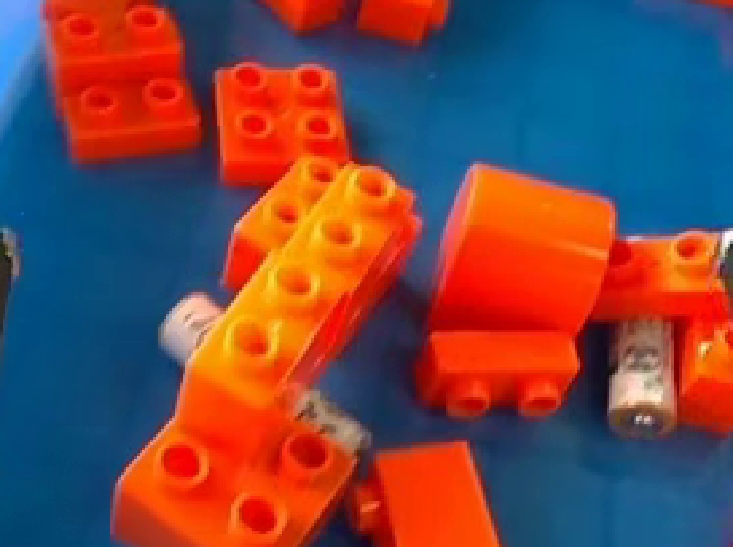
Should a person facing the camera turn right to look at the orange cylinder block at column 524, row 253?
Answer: no
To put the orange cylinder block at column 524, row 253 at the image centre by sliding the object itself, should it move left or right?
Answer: left
